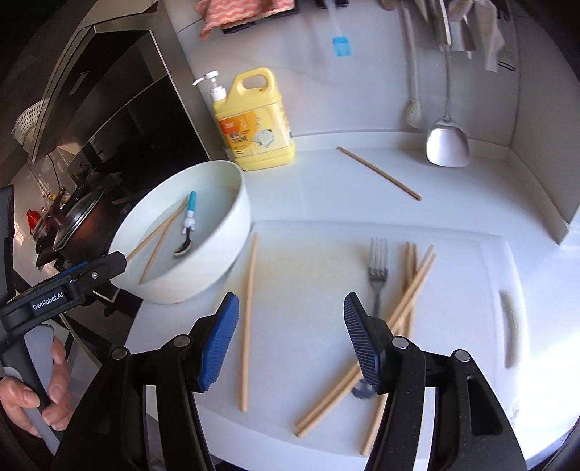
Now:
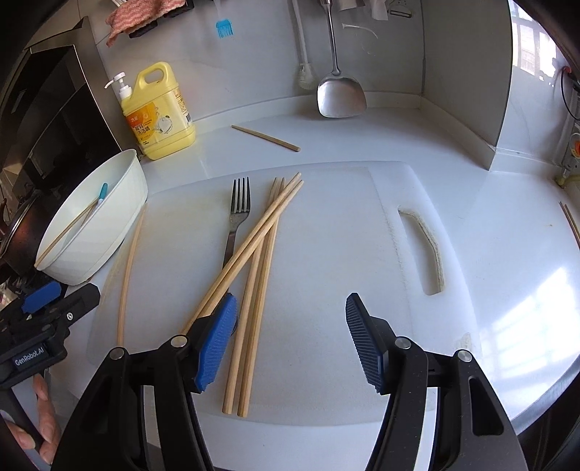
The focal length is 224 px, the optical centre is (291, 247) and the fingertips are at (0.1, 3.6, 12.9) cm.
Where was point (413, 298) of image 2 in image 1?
[497, 371]
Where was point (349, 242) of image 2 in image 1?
[467, 321]
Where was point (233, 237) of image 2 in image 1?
[376, 304]
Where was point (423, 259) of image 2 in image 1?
[508, 338]
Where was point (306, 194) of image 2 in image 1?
[438, 268]
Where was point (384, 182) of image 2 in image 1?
[491, 260]
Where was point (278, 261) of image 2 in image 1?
[418, 334]
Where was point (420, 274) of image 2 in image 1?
[504, 351]
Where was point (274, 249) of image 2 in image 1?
[415, 322]
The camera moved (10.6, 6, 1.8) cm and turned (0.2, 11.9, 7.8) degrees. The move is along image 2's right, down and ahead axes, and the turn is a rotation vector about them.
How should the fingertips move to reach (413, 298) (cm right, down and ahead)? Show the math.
Same point in image 1: (497, 371)
Lens distortion: too large to triangulate
Estimated depth: about 14.8 cm
Right of the camera: about 9.2 cm
Down from the camera: about 3.9 cm
Offset = (right, down, depth) - fingertips = (9.2, 3.9, 14.8) - (0.1, 3.6, 12.9) = (9.1, 0.3, 1.9) cm
Between the fingers? no
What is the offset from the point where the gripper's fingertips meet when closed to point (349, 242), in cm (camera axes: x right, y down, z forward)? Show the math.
Same point in image 1: (467, 321)
Lens distortion: too large to triangulate
Estimated depth: about 18.9 cm
Right of the camera = (x - centre x) * depth / focal length = (349 - 291) * 18.9 / 224 = 4.9 cm
Down from the camera = (y - centre y) * depth / focal length = (242 - 247) * 18.9 / 224 = -0.4 cm
Offset = (right, down, depth) - fingertips = (4.9, -0.4, 18.9) - (0.1, 3.6, 12.9) = (4.8, -4.0, 6.0) cm
Between the fingers? no
